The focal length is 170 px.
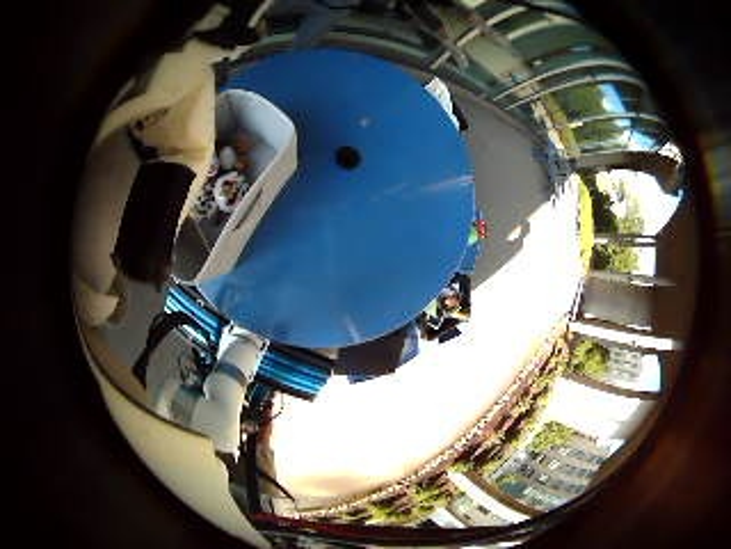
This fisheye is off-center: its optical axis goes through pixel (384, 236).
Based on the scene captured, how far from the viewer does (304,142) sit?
38.4 cm

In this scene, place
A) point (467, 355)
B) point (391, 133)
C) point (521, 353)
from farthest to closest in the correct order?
1. point (521, 353)
2. point (467, 355)
3. point (391, 133)

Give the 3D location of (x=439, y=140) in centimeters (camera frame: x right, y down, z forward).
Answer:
(21.7, -42.5, 55.9)

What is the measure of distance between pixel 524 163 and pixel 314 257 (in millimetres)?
4095

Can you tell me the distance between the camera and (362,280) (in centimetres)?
47.8

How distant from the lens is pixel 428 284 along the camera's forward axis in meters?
0.578

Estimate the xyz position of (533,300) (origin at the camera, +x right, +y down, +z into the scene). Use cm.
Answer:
(341.5, 108.0, 299.2)

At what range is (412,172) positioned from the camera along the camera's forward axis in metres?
0.521

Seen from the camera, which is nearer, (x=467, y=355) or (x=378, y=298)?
(x=378, y=298)

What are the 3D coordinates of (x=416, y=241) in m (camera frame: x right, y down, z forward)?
(0.111, -0.036, 0.545)

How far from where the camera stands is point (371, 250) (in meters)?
0.483

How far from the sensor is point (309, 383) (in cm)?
45.9

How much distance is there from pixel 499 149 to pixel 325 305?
3087 millimetres

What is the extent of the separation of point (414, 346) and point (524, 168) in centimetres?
376.1

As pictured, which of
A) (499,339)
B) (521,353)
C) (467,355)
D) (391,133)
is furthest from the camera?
(521,353)

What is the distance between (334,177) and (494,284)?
246.4 centimetres

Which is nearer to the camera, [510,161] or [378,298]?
[378,298]

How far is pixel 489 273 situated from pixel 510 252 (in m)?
0.652

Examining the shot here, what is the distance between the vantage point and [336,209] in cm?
43.6

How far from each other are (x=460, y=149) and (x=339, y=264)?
2.132 feet

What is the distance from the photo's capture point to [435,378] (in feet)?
5.727

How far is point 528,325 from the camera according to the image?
3048mm

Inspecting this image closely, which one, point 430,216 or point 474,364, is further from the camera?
point 474,364
